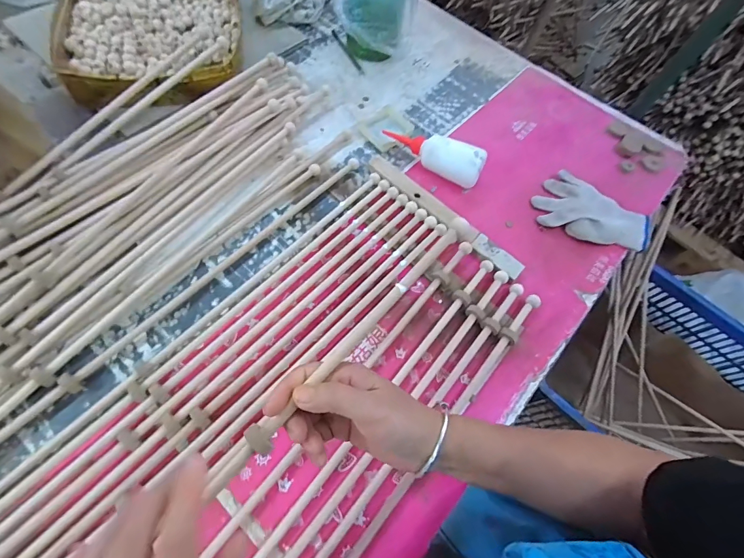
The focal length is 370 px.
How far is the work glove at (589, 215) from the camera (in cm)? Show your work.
Edge pixels: (542, 185), (646, 243)
Physical span ≈ 19.2 cm
Span in pixels = √((646 − 542)² + (243 − 185)²) = 119 px
Distance from the camera = focal length × physical span ÷ span in pixels = 370 × 19.2 ÷ 119 = 59.7 cm
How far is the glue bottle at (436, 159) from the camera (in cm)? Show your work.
Edge pixels: (382, 131), (480, 175)
Physical span ≈ 17.6 cm
Span in pixels = √((480 − 382)² + (175 − 131)²) = 107 px
Distance from the camera = focal length × physical span ÷ span in pixels = 370 × 17.6 ÷ 107 = 60.9 cm
